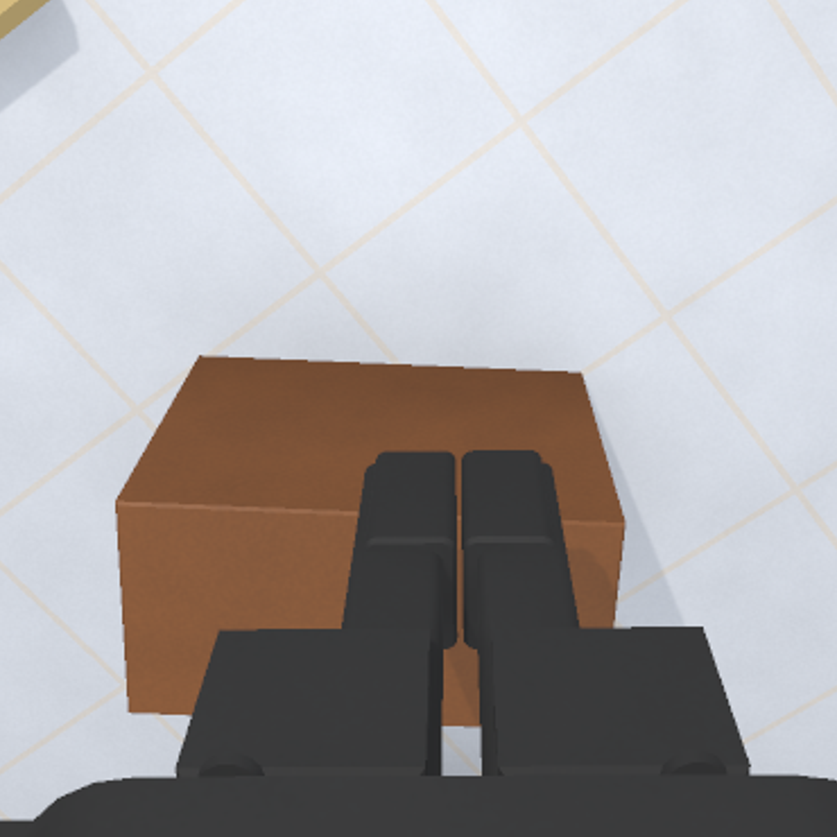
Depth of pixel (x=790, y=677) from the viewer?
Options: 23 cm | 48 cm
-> 23 cm
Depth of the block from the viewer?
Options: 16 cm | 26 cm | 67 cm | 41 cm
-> 16 cm
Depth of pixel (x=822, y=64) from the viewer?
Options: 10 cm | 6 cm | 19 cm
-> 19 cm
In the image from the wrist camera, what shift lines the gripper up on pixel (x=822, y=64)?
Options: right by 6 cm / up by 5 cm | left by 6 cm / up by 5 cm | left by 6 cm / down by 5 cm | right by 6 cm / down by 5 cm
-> right by 6 cm / up by 5 cm
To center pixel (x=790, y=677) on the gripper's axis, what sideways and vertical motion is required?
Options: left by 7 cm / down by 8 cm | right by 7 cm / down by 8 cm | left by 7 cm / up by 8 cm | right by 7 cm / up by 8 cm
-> right by 7 cm / down by 8 cm
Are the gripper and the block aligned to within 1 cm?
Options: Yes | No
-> No
